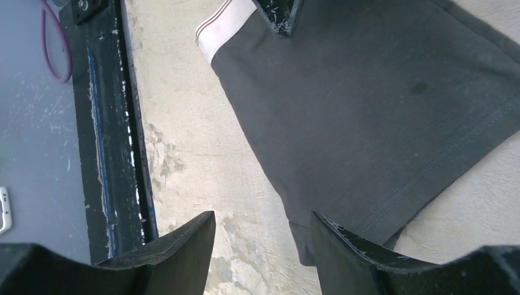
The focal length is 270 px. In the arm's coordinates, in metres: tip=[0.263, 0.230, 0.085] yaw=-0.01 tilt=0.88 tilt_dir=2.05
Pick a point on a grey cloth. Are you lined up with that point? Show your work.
Grey cloth: at (374, 101)
Where the gripper would land if it went straight down: (308, 197)
Offset right in the image ~ 0.050 m
Offset up in the image ~ 0.073 m
Image right, in the arm's axes = (cos(yaw), sin(yaw)) = (cos(-0.01), sin(-0.01)) = (1.000, -0.010)
Image up, in the arm's axes = (-sin(yaw), cos(yaw)) = (0.010, 1.000)
Move = offset right * image right + offset up * image up = 0.050 * (1.000, -0.010) + 0.073 * (0.010, 1.000) = (0.051, 0.072) m
New position = tip + move = (0.263, 0.230) + (0.051, 0.072) = (0.314, 0.302) m
Length of the move = sqrt(0.051**2 + 0.072**2) = 0.088 m
Lined up (within 0.02 m)? 0.088 >= 0.02, so no
